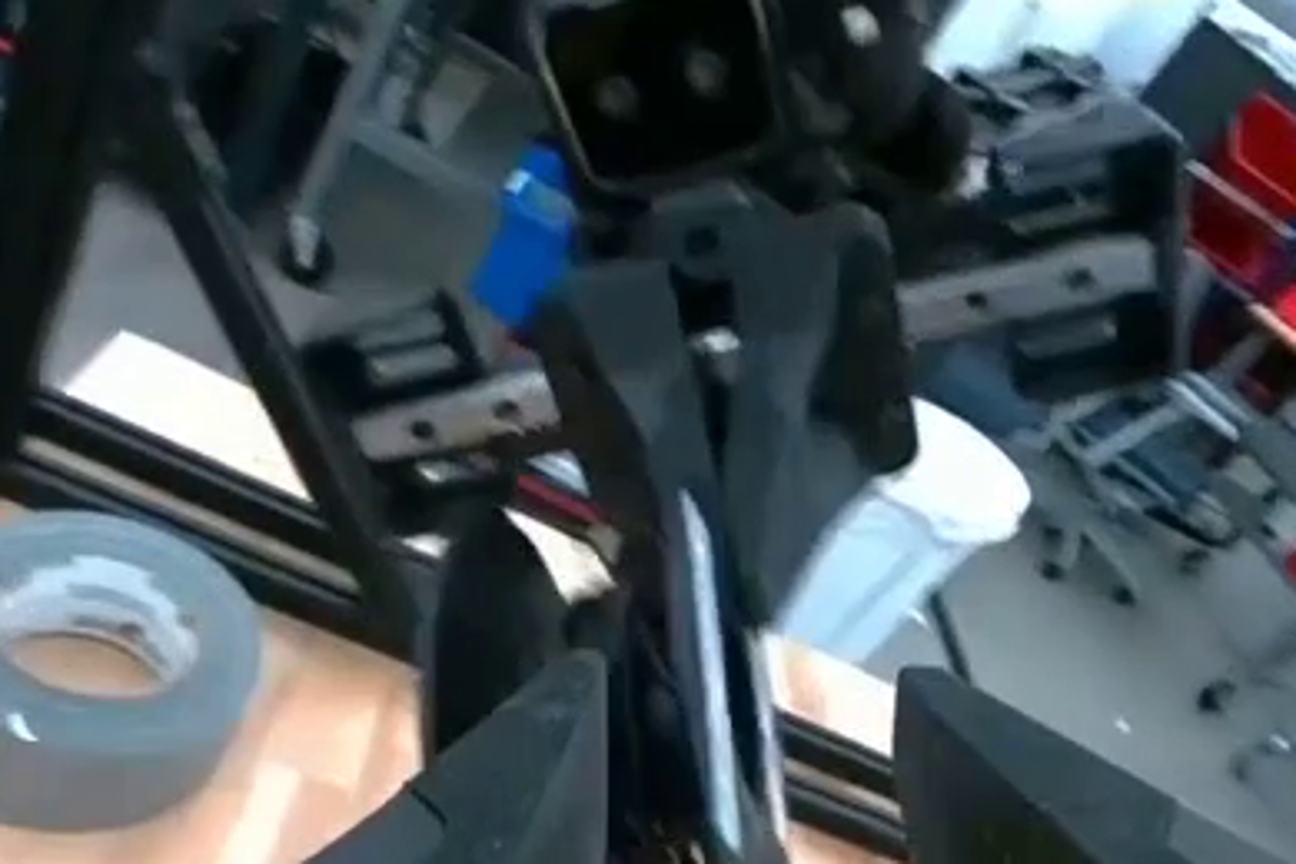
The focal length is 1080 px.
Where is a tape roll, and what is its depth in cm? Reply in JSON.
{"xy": [58, 759], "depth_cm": 39.0}
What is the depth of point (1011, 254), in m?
0.22
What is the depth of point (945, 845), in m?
0.09
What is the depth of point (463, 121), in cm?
279.9
